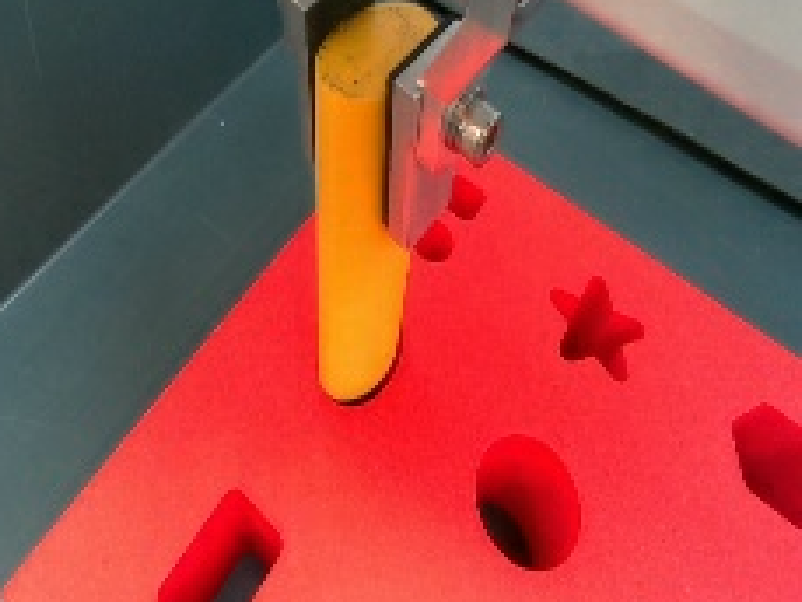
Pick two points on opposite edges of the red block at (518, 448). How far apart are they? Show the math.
Actual span: about 24.7 cm
Opposite edges: (117, 448), (789, 448)
Apparent span = 789 - 117 = 672 px
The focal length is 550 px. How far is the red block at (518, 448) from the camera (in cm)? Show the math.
Depth = focal length * actual span / apparent span = 550 * 24.7 / 672 = 20.2 cm
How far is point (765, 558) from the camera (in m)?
0.176
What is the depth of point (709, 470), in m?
0.189
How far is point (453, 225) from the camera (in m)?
0.236
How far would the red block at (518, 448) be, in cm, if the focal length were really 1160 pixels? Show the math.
Depth = focal length * actual span / apparent span = 1160 * 24.7 / 672 = 42.6 cm
